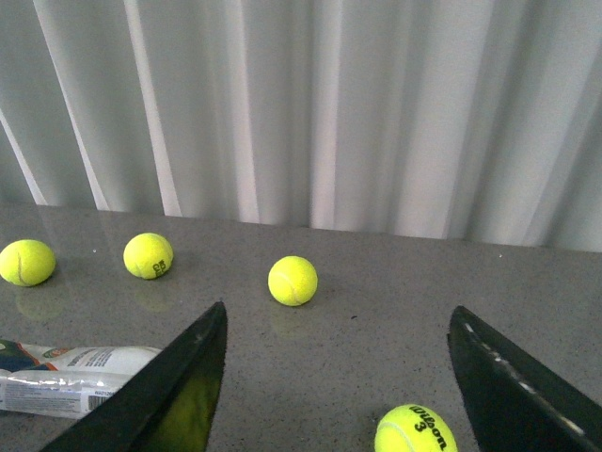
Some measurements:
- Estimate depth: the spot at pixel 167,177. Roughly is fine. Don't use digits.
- Seventy centimetres.
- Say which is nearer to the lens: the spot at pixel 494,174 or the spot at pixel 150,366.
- The spot at pixel 150,366.
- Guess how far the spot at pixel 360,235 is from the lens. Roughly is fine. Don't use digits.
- Seventy centimetres.
